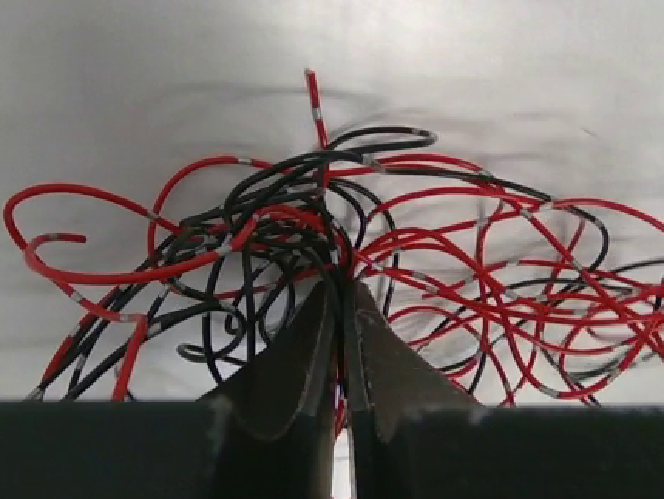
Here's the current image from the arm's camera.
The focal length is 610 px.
Prompt: Report the depth value at point [389, 371]. Report lengths in cm. Return JSON.
Response: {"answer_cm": 8.8}

Prompt: Measure how much further back point [321, 192] is relative to point [254, 458]. Report lengths in cm. Return JSON.
Response: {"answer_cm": 9.4}

Prompt: Camera-wise, point [50, 28] or point [538, 356], which is closer? Return JSON.
Response: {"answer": "point [50, 28]"}

Prompt: Estimate the true distance between point [50, 28] and point [376, 206]. Report lengths in cm. Return JSON.
Response: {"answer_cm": 7.8}

